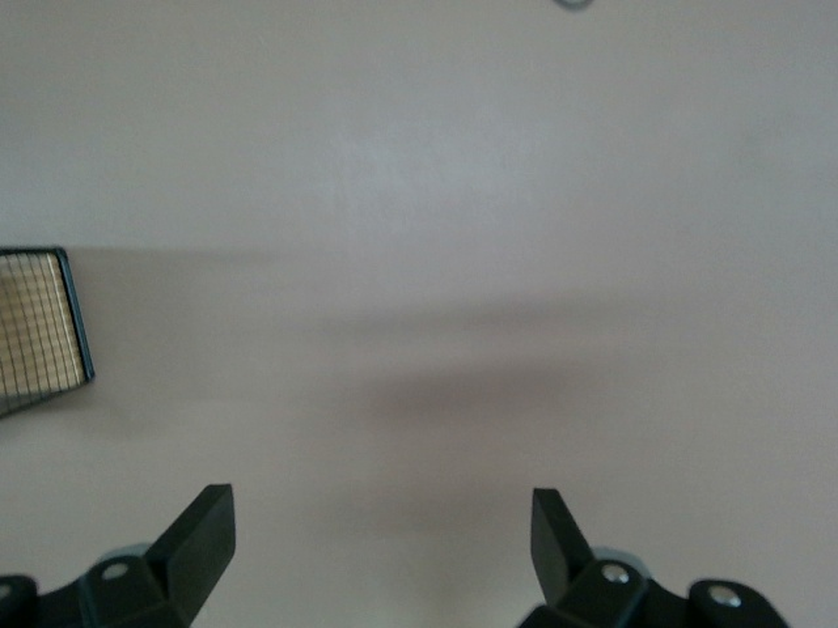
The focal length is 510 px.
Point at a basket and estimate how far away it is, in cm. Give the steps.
Location: (39, 329)
Edges: (47, 247), (47, 398)
Size in the image = 398 - 247 = 151 px
Real size: about 16.5 cm
Depth = focal length * real size / size in the image = 510 * 16.5 / 151 = 55.7 cm
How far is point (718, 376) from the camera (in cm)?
56.5
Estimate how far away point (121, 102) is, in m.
0.54
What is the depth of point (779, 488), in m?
0.58
